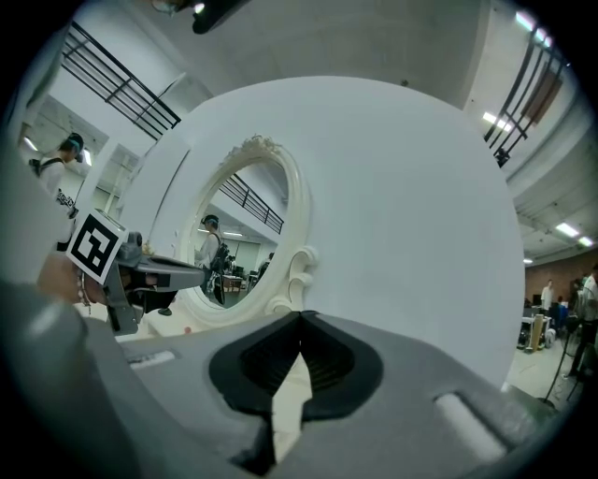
The additional distance from the camera to the point at (271, 119), beyond the point at (331, 134), is 160 mm.
Of the point at (351, 246) and the point at (181, 296), the camera is closer to the point at (351, 246).
From the viewpoint of this photo, the point at (370, 129) is 422 mm away.
